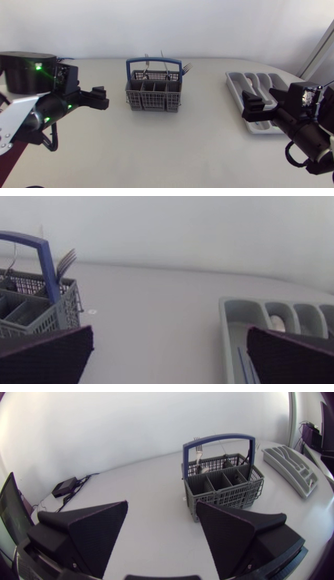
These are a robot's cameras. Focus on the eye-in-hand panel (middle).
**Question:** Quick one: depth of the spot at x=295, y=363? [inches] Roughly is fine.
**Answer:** 3

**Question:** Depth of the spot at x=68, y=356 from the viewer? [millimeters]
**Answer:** 82

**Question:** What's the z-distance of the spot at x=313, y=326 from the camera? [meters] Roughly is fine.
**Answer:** 0.46

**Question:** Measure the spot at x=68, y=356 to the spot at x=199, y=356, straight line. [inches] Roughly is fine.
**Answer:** 15

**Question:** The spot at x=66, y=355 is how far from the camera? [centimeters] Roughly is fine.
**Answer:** 8

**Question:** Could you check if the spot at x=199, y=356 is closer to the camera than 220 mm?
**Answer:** no

